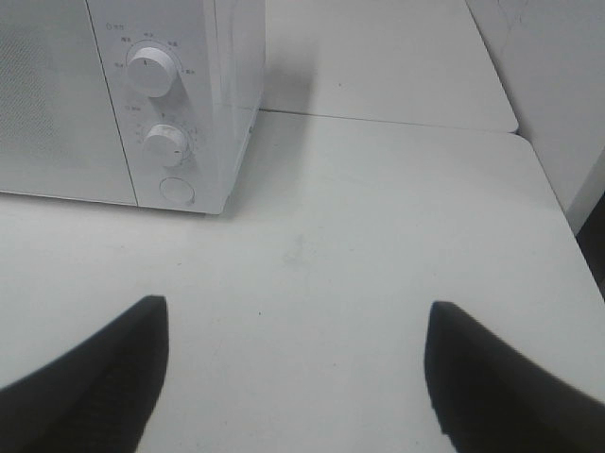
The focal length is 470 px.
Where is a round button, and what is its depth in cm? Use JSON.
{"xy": [152, 73], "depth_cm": 38.7}
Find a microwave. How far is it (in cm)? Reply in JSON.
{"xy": [130, 98], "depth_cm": 42.3}
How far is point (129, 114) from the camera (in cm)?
43.5
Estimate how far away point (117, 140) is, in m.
0.457
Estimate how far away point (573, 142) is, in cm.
55.4
